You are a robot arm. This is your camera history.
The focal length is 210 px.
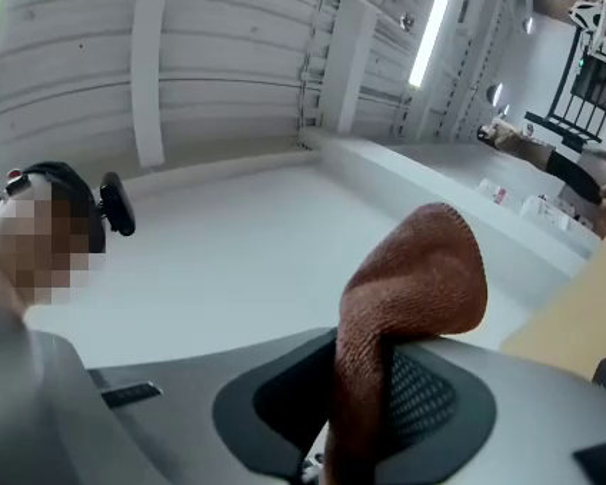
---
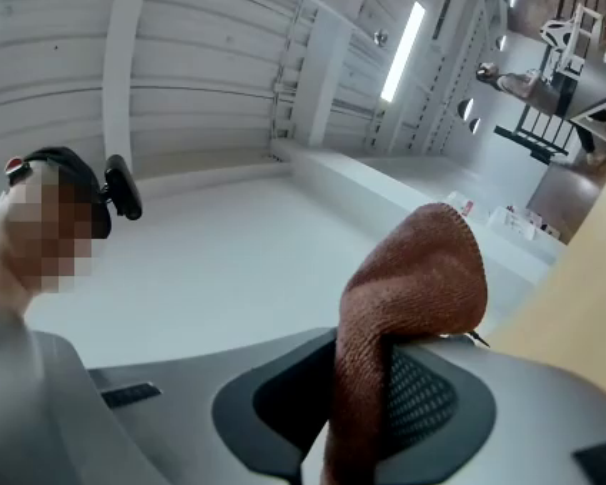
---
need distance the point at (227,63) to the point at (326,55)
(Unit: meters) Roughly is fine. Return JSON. {"estimate_m": 0.9}
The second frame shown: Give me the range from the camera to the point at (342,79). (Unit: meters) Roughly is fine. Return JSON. {"estimate_m": 2.3}
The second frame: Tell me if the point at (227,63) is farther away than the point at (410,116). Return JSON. {"estimate": false}
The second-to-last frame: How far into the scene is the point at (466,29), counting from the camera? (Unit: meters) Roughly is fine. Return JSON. {"estimate_m": 2.1}
